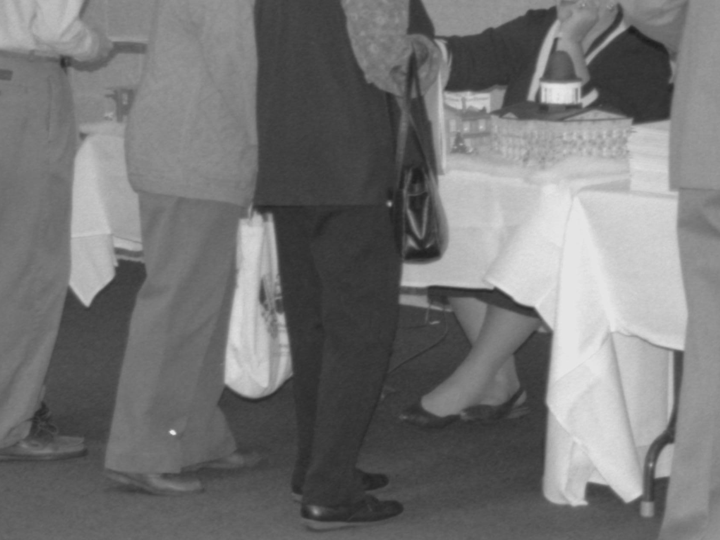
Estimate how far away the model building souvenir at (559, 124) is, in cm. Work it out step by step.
Endpoints: (490, 121), (632, 122)
Real size ≈ 27.2 cm
Size in pixels = √((632 - 490)² + (122 - 121)²) = 142 px
Focal length ≈ 1660 px
Distance = focal length · real size / size in pixels = 1660 · 27.2 / 142 = 318.0 cm
